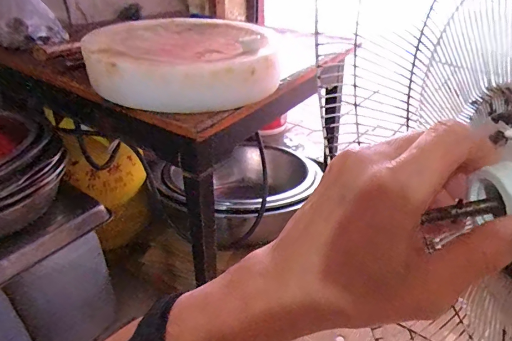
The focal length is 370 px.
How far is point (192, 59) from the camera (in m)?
0.786
